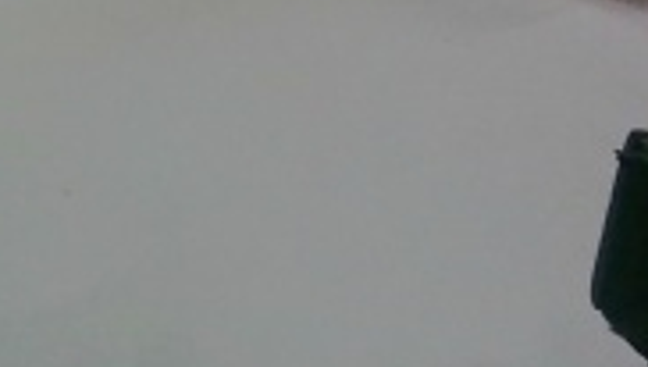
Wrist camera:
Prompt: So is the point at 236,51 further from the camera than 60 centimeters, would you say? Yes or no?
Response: no

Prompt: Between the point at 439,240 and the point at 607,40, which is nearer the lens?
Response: the point at 439,240

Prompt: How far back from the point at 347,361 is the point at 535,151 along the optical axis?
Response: ~7.0 centimeters

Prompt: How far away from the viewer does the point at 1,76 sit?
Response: ~28.0 centimeters

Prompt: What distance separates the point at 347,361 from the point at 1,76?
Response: ~17.3 centimeters

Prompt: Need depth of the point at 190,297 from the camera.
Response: ~21.1 centimeters

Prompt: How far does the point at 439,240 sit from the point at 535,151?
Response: ~5.6 centimeters

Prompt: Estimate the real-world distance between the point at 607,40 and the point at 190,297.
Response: ~20.7 centimeters

